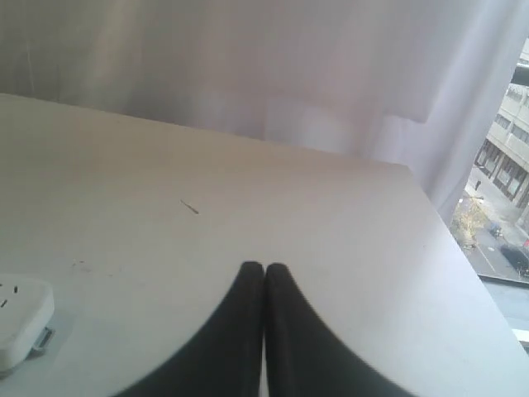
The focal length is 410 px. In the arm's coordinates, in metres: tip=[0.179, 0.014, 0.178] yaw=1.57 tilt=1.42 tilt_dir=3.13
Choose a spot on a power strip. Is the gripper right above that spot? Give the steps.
Power strip: pixel (21, 318)
Spot straight below the gripper: below the image
Gap right in the image ~ -0.143 m
Gap up in the image ~ 0.106 m
Image right, in the arm's axes = (cos(yaw), sin(yaw)) = (cos(1.57), sin(1.57)) = (0.001, 1.000)
Image up, in the arm's axes = (-sin(yaw), cos(yaw)) = (-1.000, 0.001)
Move = gap right * image right + gap up * image up = -0.143 * (0.001, 1.000) + 0.106 * (-1.000, 0.001) = (-0.106, -0.143) m
Target = tip + move = (0.179, 0.014) + (-0.106, -0.143) = (0.073, -0.129) m
Length of the move = sqrt((-0.106)**2 + (-0.143)**2) = 0.178 m
Lined up (within 0.02 m)? 0.178 >= 0.02, so no
